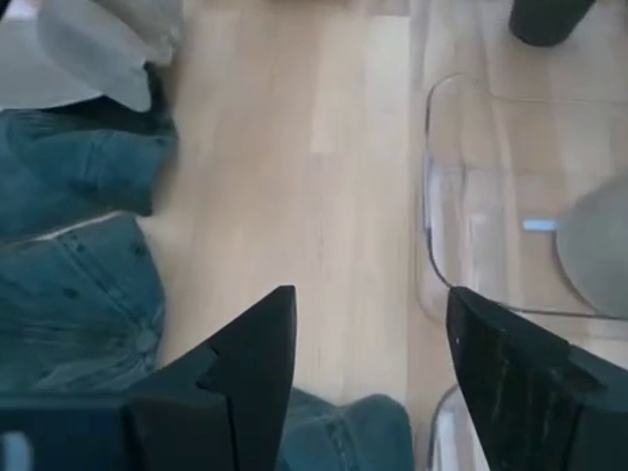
To protect a centred gripper from the tan hat seen at column 53, row 60, on which side should a bumper pad go, right or left?
Answer:
left
To drag a selection box from the center of the tan hat seen at column 53, row 60 to the center of the green hat seen at column 50, row 167 in top-origin pixel coordinates, would the y displacement be negative or positive?
Answer:
positive
